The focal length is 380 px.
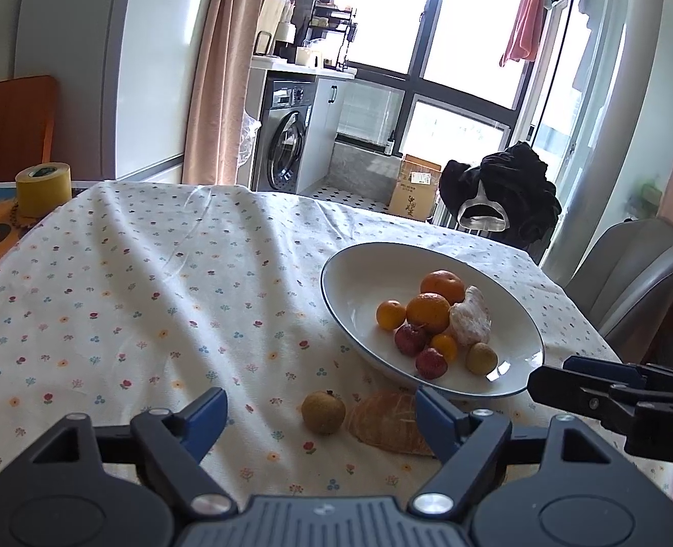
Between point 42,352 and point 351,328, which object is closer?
point 42,352

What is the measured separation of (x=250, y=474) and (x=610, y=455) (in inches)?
7.11

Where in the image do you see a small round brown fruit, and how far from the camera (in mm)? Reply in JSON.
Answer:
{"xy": [323, 412], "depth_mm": 217}

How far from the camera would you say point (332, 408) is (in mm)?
220

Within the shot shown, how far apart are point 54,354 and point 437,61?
2905mm

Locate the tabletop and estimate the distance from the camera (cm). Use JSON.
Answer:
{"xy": [123, 295], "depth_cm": 28.5}

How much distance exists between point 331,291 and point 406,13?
2.89 m

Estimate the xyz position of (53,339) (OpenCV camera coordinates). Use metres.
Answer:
(-0.211, 0.045, 0.221)

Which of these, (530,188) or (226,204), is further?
(530,188)

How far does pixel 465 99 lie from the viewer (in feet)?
8.17

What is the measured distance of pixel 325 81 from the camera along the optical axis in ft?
7.06

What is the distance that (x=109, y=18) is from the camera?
0.65 metres

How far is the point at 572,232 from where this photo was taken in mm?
1204

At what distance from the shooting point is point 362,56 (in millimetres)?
2583

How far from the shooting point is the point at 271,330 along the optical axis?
295 millimetres

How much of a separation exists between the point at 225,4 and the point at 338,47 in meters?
1.74

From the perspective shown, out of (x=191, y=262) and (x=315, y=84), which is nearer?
(x=191, y=262)

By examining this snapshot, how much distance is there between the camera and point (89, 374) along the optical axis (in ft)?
0.68

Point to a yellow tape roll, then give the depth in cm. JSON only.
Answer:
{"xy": [43, 189], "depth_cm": 35.7}

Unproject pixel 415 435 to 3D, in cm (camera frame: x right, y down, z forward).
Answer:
(5.2, 10.3, 22.3)
